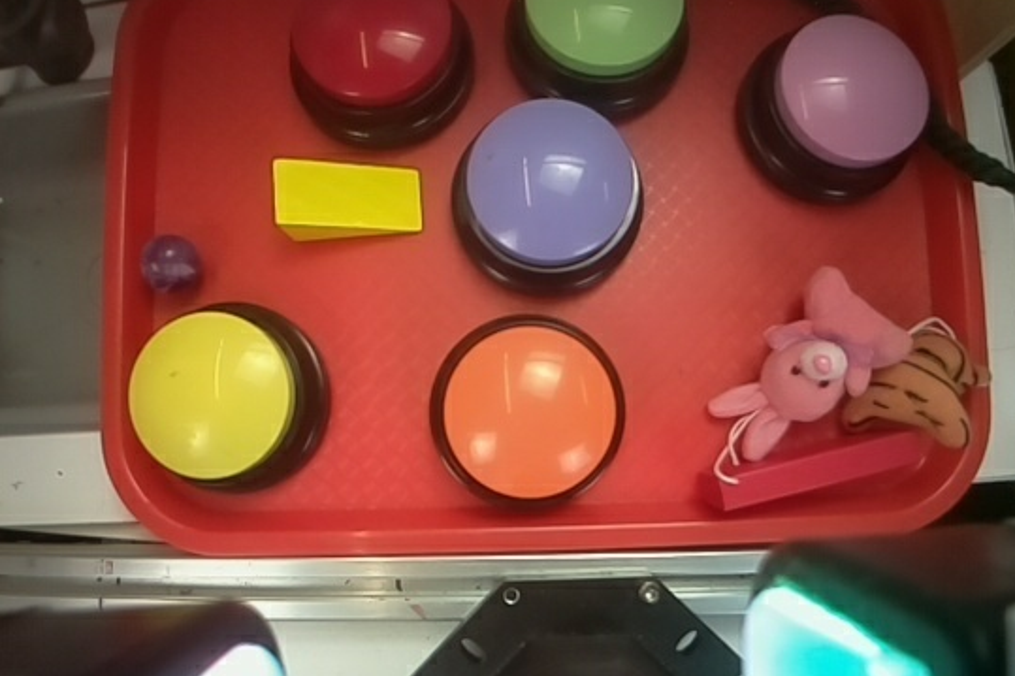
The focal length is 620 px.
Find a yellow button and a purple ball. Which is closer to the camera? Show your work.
Yellow button: pixel (211, 396), depth: about 24.0 cm
Purple ball: pixel (172, 264), depth: about 27.2 cm
Depths: 24.0 < 27.2
Answer: yellow button
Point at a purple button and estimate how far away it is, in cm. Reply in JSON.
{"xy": [552, 183], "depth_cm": 25.7}
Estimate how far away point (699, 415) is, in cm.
28.4
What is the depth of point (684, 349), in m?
0.286
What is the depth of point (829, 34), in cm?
25.9
